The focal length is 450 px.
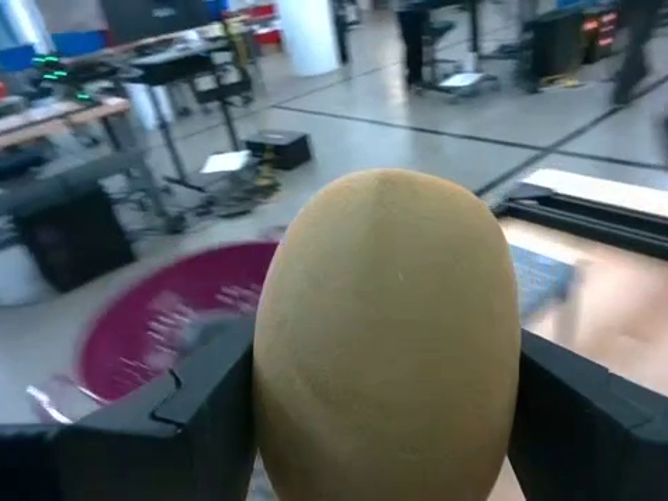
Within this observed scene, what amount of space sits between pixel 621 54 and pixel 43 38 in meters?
4.847

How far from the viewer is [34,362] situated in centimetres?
210.2

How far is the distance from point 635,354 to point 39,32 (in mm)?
4620

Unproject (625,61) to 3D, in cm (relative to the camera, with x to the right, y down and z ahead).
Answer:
(254.6, -164.7, 391.1)

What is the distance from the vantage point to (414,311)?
0.076 metres

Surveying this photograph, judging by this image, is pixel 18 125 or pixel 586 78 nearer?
pixel 18 125

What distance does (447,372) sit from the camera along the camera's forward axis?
2.94 inches

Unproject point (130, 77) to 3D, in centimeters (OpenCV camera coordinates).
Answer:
(-143.0, -121.5, 314.8)

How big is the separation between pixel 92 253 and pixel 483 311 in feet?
9.616

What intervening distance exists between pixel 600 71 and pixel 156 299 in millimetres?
5059

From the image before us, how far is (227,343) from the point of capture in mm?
87

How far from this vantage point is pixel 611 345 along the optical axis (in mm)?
448

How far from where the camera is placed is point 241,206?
312.6 centimetres

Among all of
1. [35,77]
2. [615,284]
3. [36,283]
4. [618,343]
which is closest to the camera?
[618,343]

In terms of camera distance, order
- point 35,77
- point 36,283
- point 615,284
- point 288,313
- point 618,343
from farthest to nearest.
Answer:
point 35,77 > point 36,283 > point 615,284 > point 618,343 > point 288,313

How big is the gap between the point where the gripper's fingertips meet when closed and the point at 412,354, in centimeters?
3.5

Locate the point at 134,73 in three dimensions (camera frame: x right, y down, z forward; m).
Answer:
(-1.403, -1.246, 3.154)

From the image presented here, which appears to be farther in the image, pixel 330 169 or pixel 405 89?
pixel 405 89

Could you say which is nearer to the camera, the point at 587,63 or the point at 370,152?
the point at 370,152

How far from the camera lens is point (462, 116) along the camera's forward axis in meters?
3.913

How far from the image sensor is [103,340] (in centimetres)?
27.8

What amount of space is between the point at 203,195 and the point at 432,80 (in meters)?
2.650

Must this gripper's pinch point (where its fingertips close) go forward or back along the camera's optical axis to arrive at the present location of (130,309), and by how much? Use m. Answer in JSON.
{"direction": "forward", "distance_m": 0.194}

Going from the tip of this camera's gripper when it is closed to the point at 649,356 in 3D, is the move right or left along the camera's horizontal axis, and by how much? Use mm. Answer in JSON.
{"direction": "right", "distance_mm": 293}

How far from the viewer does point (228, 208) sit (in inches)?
123.47

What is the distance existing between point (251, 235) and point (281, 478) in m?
2.723

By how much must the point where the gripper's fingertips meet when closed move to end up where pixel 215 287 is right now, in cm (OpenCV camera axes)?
(-9.8, 0.7, 22.3)
